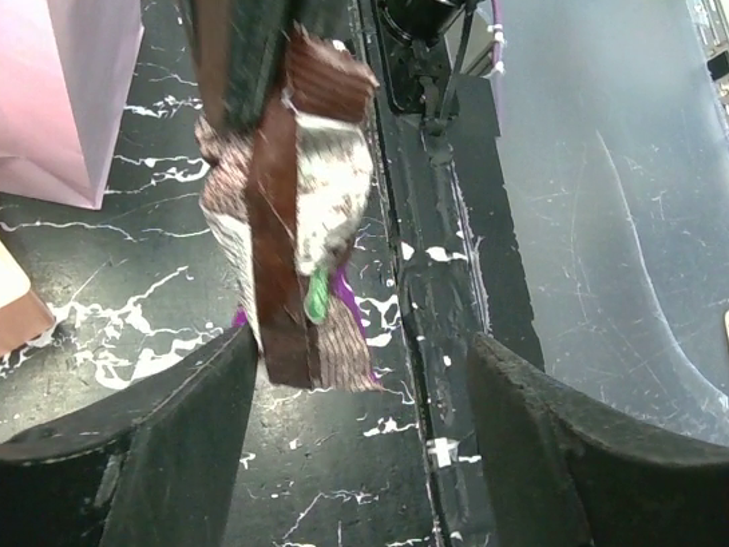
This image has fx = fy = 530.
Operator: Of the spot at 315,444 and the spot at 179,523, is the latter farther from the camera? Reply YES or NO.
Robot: NO
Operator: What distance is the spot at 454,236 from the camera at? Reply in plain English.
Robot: In this image, the depth of the spot at 454,236 is roughly 452 mm.
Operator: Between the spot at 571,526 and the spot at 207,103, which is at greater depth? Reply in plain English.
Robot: Between the spot at 571,526 and the spot at 207,103, the one lying at greater depth is the spot at 207,103.
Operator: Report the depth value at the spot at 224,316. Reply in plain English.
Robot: The spot at 224,316 sits 358 mm from the camera.
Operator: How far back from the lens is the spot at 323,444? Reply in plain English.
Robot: The estimated depth of the spot at 323,444 from the camera is 361 mm.
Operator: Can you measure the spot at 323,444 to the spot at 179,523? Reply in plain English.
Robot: The distance from the spot at 323,444 to the spot at 179,523 is 279 mm.
